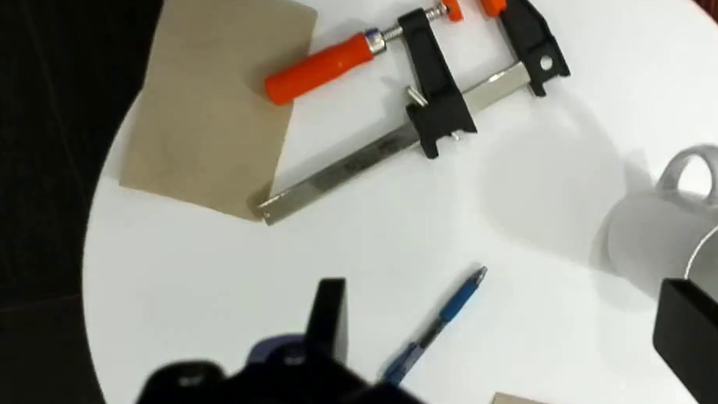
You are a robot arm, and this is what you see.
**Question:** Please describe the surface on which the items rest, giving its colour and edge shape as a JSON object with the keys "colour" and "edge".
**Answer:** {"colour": "white", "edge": "curved"}

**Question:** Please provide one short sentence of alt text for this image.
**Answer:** A bar clamp, a pen and a mug rest on a tabletop beneath a robotic gripper.

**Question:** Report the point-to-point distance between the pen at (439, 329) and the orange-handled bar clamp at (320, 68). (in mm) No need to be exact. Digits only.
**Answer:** 225

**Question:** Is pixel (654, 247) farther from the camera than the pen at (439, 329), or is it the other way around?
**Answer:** pen at (439, 329)

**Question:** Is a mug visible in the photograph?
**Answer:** Yes, it is.

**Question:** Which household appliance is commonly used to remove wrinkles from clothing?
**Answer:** An iron.

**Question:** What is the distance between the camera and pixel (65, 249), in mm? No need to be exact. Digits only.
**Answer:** 1157

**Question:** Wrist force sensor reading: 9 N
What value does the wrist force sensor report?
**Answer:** 9 N

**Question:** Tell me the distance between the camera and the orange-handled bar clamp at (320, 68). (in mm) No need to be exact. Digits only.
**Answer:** 418

